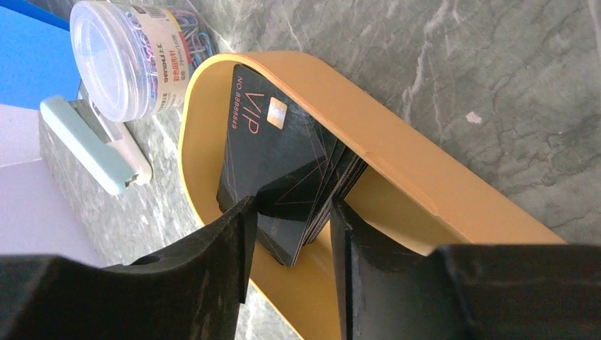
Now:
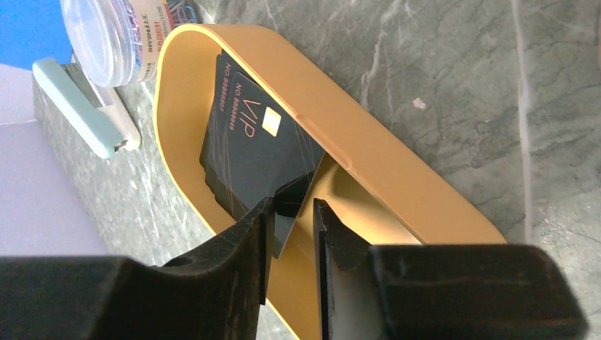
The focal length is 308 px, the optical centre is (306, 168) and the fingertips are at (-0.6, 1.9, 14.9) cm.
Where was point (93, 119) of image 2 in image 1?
[103, 154]
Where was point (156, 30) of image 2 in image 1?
[172, 59]
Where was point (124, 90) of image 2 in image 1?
[134, 123]
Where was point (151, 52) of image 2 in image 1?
[167, 82]
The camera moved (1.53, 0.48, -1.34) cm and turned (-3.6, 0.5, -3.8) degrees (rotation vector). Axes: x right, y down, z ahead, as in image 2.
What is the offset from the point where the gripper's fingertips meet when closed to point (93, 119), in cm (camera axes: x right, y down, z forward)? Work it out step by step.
Same point in image 1: (103, 154)
Lens distortion: small
With the camera's turn undone = (103, 154) rotated by (3.6, -0.5, 3.8) degrees = (100, 121)
Shift in x = 100 - 93 = 7 px, too small to triangulate
Depth ≈ 28.0 cm
Right of the camera = (x - centre x) · depth / focal length = (93 - 306) · 28.0 / 308 = -19.4 cm
Down from the camera = (y - centre y) · depth / focal length = (119 - 168) · 28.0 / 308 = -4.5 cm
From the fingertips = (right, down, depth) - fingertips = (-19.4, -4.5, 28.0) - (-0.6, 1.9, 14.9) = (-18.8, -6.4, 13.1) cm
Would closing now pinch that exact spot? no
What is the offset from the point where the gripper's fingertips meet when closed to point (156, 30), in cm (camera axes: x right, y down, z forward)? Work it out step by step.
Same point in image 1: (172, 59)
Lens distortion: small
With the camera's turn undone = (172, 59) rotated by (3.6, -0.5, 3.8) degrees = (174, 27)
Shift in x = 174 - 156 = 18 px
Pixels from centre = 174 - 306 = -132 px
Depth = (focal length · move right - pixels from centre · move ahead) / shift = (308 · 1.53 - (-132) · (-1.34)) / 18 = (471.24 - 176.88) / 18 = 294.36 / 18 = 16.4 cm
Right of the camera = (x - centre x) · depth / focal length = (156 - 306) · 16.4 / 308 = -8.0 cm
Down from the camera = (y - centre y) · depth / focal length = (30 - 168) · 16.4 / 308 = -7.3 cm
From the fingertips = (right, down, depth) - fingertips = (-8.0, -7.3, 16.4) - (-0.6, 1.9, 14.9) = (-7.4, -9.2, 1.5) cm
Would closing now pinch that exact spot? no
